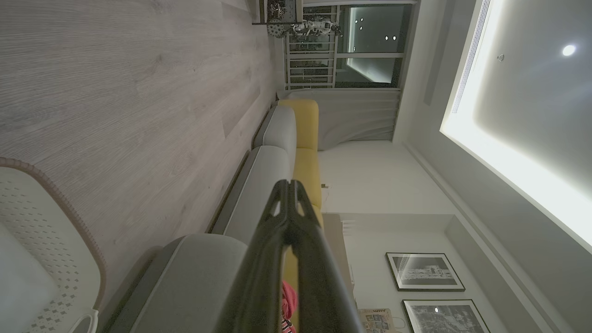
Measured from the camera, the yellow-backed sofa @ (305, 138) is 3.22 m away.
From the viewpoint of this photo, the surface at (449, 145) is 3.10 m away.
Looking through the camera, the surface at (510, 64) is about 2.34 m away.
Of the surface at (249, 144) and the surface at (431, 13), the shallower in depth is the surface at (249, 144).
